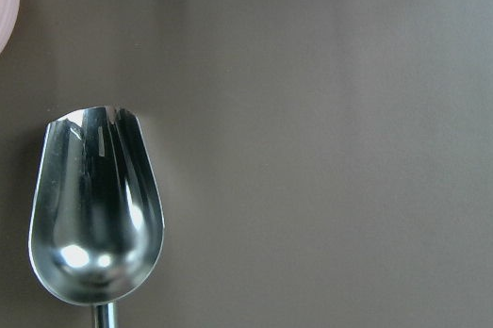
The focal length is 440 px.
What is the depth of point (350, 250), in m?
0.37
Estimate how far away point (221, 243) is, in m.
0.36
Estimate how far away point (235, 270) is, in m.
0.36
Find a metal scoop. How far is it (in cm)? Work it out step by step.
Position in the image: (96, 220)
Edges: (86, 305), (113, 107)
Size in pixels = √((113 - 86)² + (305 - 107)²) = 200 px
Actual size ≈ 14.7 cm
Distance from the camera = focal length × actual size / size in pixels = 440 × 14.7 / 200 = 32.3 cm
